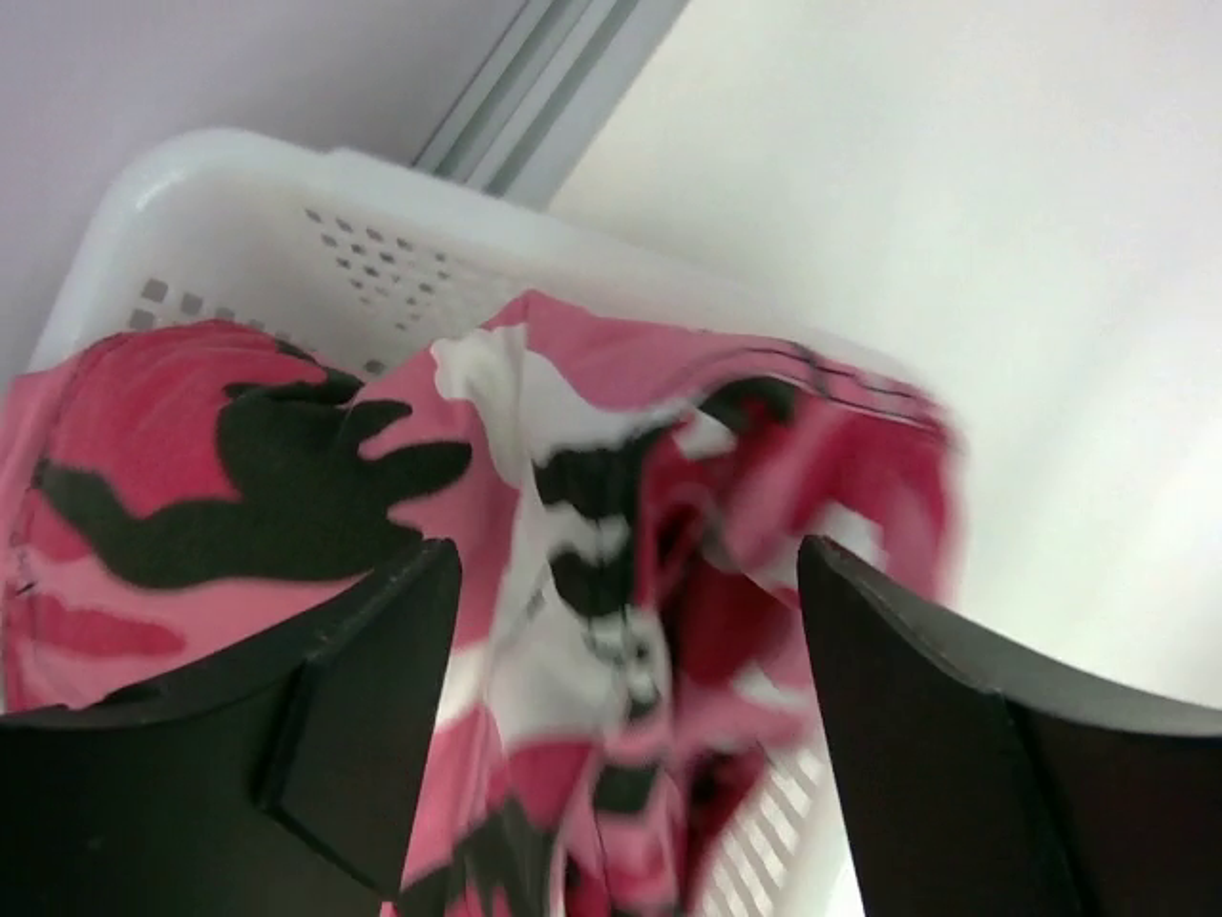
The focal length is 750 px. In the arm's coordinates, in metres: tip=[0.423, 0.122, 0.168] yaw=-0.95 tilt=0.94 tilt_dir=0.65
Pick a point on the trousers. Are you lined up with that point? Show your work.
Trousers: pixel (573, 516)
Going straight down, the gripper lands at: (625, 555)
Gap right in the image ≈ -0.011 m
Gap up in the image ≈ 0.008 m
Image right, in the arm's axes = (cos(yaw), sin(yaw)) = (cos(-0.95), sin(-0.95)) = (0.582, -0.813)
Image up, in the arm's axes = (-sin(yaw), cos(yaw)) = (0.813, 0.582)
Move = gap right * image right + gap up * image up = -0.011 * (0.582, -0.813) + 0.008 * (0.813, 0.582) = (0.000, 0.014) m
Target = tip + move = (0.423, 0.122) + (0.000, 0.014) = (0.423, 0.136) m
Distance to move = sqrt(0.000^2 + 0.014^2) = 0.014 m
Lined up (within 0.02 m)? 0.014 < 0.02, so yes
